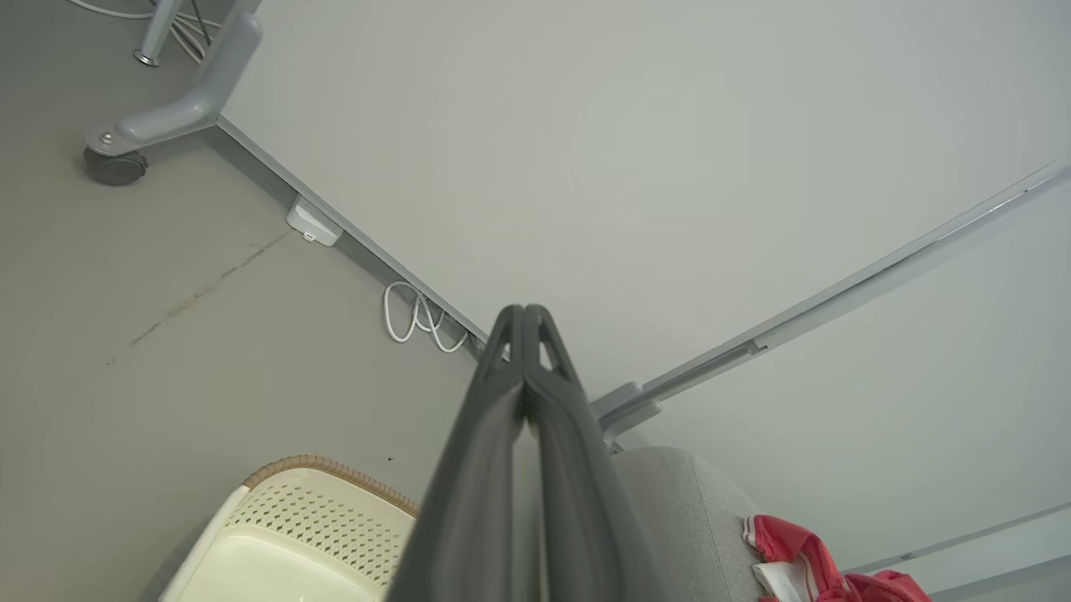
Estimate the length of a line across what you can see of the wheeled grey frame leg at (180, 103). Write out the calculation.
True span ≈ 29.0 cm
Opposite edges: (91, 175), (259, 42)
Span in the image = √((259 - 91)² + (175 - 42)²) = 214 px
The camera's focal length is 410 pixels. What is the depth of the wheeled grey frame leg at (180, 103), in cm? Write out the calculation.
Distance = focal length × true span / span in the image = 410 × 29.0 / 214 = 55.6 cm
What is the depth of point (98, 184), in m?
0.515
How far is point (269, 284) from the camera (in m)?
0.635
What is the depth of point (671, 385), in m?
0.917
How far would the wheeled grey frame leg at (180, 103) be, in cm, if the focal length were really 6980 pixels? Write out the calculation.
Distance = focal length × true span / span in the image = 6980 × 29.0 / 214 = 945.9 cm
